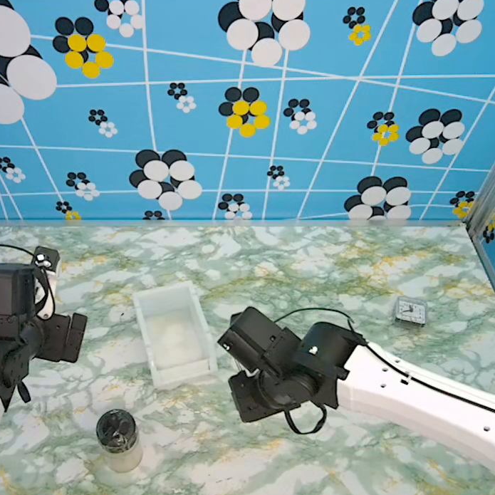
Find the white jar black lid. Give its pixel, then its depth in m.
(117, 431), 0.797 m
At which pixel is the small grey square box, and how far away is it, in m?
(413, 311), 1.041 m
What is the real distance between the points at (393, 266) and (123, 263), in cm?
59.0
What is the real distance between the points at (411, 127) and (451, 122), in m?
0.079
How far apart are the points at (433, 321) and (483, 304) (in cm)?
12.5
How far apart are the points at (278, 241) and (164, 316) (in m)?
0.323
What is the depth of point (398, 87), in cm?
100.4
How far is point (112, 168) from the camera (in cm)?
116.3
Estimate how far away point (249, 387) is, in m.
0.716
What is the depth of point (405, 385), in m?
0.506
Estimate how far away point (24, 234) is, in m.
1.213
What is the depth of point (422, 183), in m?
1.175
